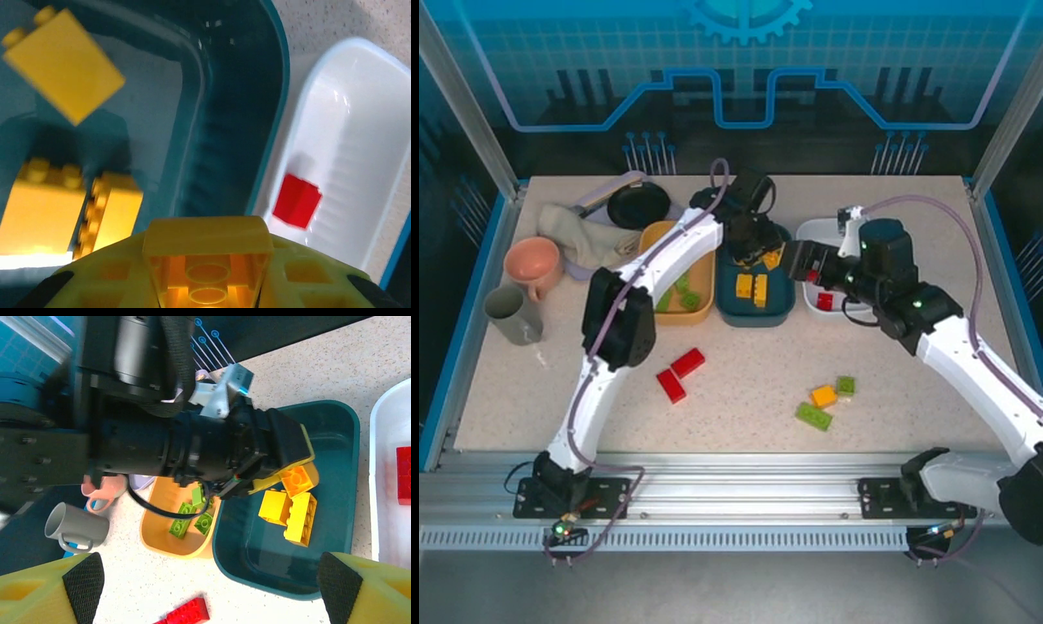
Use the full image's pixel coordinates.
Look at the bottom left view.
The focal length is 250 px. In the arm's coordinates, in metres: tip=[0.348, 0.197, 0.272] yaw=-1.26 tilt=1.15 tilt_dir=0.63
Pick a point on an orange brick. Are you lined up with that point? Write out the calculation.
Orange brick: pixel (296, 481)
Going straight down, the gripper lands at: (350, 612)
Gap right in the picture ≈ 0.000 m
Gap up in the picture ≈ 0.118 m
Picture right, in the arm's axes = (cos(yaw), sin(yaw)) = (cos(-1.26), sin(-1.26)) = (0.306, -0.952)
Picture up, in the arm's axes = (-sin(yaw), cos(yaw)) = (0.952, 0.306)
Move = gap right * picture right + gap up * picture up = 0.000 * (0.306, -0.952) + 0.118 * (0.952, 0.306) = (0.112, 0.036) m
Target = tip + move = (0.348, 0.197) + (0.112, 0.036) = (0.460, 0.233) m
Length of the move = sqrt(0.112^2 + 0.036^2) = 0.118 m
Lined up (within 0.02 m)? 0.118 >= 0.02, so no
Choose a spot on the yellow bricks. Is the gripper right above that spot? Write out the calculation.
Yellow bricks: pixel (289, 509)
Going straight down, the gripper lands at: (350, 612)
Gap right in the picture ≈ -0.035 m
Gap up in the picture ≈ 0.121 m
Picture right, in the arm's axes = (cos(yaw), sin(yaw)) = (cos(-1.26), sin(-1.26)) = (0.306, -0.952)
Picture up, in the arm's axes = (-sin(yaw), cos(yaw)) = (0.952, 0.306)
Move = gap right * picture right + gap up * picture up = -0.035 * (0.306, -0.952) + 0.121 * (0.952, 0.306) = (0.104, 0.070) m
Target = tip + move = (0.348, 0.197) + (0.104, 0.070) = (0.452, 0.267) m
Length of the move = sqrt(0.104^2 + 0.070^2) = 0.125 m
Lined up (within 0.02 m)? 0.125 >= 0.02, so no
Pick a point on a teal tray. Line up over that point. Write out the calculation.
Teal tray: pixel (277, 566)
Going straight down, the gripper lands at: (350, 612)
Gap right in the picture ≈ -0.073 m
Gap up in the picture ≈ 0.058 m
Picture right, in the arm's axes = (cos(yaw), sin(yaw)) = (cos(-1.26), sin(-1.26)) = (0.306, -0.952)
Picture up, in the arm's axes = (-sin(yaw), cos(yaw)) = (0.952, 0.306)
Move = gap right * picture right + gap up * picture up = -0.073 * (0.306, -0.952) + 0.058 * (0.952, 0.306) = (0.033, 0.087) m
Target = tip + move = (0.348, 0.197) + (0.033, 0.087) = (0.381, 0.284) m
Length of the move = sqrt(0.033^2 + 0.087^2) = 0.093 m
Already lined up (within 0.02 m)? 0.093 >= 0.02, so no
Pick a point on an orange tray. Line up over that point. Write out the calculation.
Orange tray: pixel (173, 544)
Going straight down, the gripper lands at: (350, 612)
Gap right in the picture ≈ -0.253 m
Gap up in the picture ≈ 0.121 m
Picture right, in the arm's axes = (cos(yaw), sin(yaw)) = (cos(-1.26), sin(-1.26)) = (0.306, -0.952)
Picture up, in the arm's axes = (-sin(yaw), cos(yaw)) = (0.952, 0.306)
Move = gap right * picture right + gap up * picture up = -0.253 * (0.306, -0.952) + 0.121 * (0.952, 0.306) = (0.038, 0.278) m
Target = tip + move = (0.348, 0.197) + (0.038, 0.278) = (0.386, 0.475) m
Length of the move = sqrt(0.038^2 + 0.278^2) = 0.281 m
Already lined up (within 0.02 m)? 0.281 >= 0.02, so no
